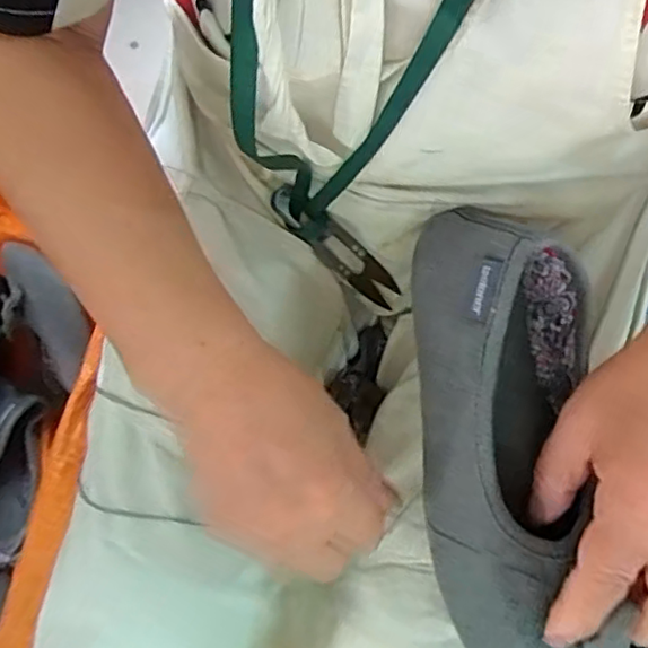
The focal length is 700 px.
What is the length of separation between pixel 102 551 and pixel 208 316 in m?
0.152

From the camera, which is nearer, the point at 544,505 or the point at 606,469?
the point at 606,469

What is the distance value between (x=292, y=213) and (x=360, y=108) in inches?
5.07

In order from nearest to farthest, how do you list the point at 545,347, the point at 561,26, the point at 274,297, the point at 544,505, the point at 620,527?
the point at 561,26
the point at 620,527
the point at 544,505
the point at 545,347
the point at 274,297

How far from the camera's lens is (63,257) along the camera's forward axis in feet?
1.056

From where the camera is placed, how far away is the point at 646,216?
16.25 inches

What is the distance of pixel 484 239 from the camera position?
34.1 centimetres

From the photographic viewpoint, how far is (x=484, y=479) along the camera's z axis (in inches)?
13.06

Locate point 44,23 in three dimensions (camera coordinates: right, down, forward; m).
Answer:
(-0.124, -0.135, 0.303)

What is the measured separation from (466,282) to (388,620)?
0.187 metres

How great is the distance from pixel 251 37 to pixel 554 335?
233mm

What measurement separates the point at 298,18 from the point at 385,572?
295 mm

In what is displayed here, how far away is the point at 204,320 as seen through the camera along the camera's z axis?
12.51 inches

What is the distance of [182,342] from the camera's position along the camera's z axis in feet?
1.036

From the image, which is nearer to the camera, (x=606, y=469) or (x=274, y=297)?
(x=606, y=469)

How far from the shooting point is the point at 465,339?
33.5 cm

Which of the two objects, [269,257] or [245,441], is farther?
[269,257]

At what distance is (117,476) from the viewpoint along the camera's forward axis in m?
0.395

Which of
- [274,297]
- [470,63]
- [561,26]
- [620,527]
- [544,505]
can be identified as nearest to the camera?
[561,26]

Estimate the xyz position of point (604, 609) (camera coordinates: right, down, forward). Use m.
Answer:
(0.117, 0.117, 0.303)

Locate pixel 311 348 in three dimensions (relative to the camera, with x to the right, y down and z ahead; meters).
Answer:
(-0.007, 0.013, 0.435)

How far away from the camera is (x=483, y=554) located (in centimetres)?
34.0

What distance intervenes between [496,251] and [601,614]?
6.37 inches
